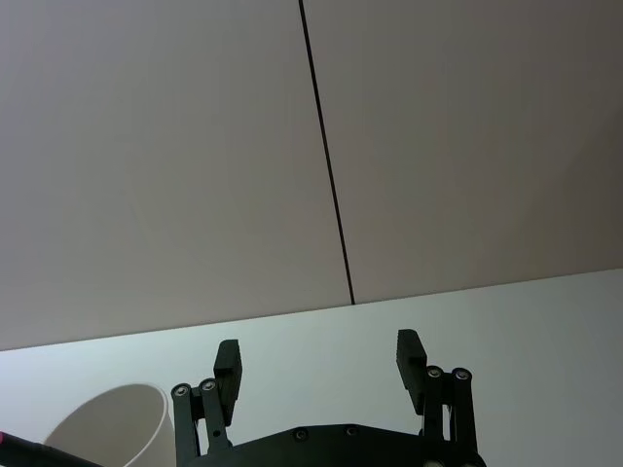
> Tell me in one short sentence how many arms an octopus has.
An octopus has eight arms.
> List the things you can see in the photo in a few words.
White cup, dark pen-like object, black gripper, pale panels
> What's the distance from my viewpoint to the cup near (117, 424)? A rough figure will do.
The cup near (117, 424) lies at roughly 31 centimetres from the camera.
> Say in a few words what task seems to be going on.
Possibly putting a pen in a cup
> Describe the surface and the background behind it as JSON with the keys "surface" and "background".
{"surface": "plain white tabletop", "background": "pale beige-grey panels with a dark seam"}
